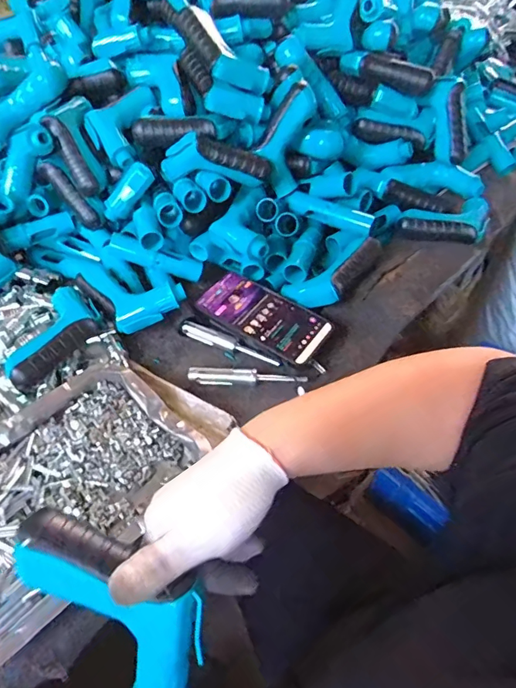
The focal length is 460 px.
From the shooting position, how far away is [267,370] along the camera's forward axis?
20.92 inches

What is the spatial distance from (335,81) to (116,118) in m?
0.349

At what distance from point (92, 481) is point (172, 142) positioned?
0.426 metres

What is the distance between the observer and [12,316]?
21.29 inches

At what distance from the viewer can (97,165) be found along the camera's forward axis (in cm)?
60.5

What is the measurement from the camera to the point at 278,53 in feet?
2.070

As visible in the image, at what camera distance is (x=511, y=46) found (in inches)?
53.80

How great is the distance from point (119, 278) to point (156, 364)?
0.130m

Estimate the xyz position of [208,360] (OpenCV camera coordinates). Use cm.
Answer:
(-5.9, 2.0, 55.2)

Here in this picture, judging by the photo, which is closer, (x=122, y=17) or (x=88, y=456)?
(x=88, y=456)

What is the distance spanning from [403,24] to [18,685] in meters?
0.969

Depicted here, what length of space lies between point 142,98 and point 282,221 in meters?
0.252

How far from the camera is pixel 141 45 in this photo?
67.1cm

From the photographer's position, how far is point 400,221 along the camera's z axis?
0.650 m

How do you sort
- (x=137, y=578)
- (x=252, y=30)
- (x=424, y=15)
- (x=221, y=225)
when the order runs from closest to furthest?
(x=137, y=578) → (x=221, y=225) → (x=252, y=30) → (x=424, y=15)

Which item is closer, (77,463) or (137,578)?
(137,578)

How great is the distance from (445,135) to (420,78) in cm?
8.8

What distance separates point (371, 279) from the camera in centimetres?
58.3

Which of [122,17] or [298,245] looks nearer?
[298,245]

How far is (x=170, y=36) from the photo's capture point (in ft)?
2.350

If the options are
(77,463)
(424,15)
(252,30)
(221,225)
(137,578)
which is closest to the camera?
(137,578)

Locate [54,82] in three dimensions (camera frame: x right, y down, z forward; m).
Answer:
(-0.266, -0.341, 0.602)

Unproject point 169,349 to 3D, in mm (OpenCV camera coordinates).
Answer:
(-107, 7, 555)
